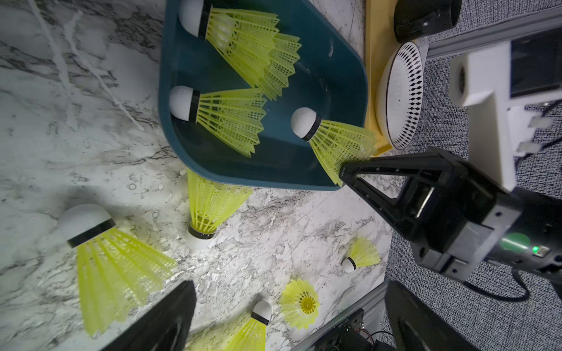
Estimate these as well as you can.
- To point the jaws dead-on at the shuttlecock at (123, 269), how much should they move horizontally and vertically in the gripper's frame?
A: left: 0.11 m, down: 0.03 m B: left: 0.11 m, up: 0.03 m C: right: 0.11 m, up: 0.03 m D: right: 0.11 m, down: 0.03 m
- A
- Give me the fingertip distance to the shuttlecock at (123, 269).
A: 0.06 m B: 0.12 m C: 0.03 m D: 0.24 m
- B
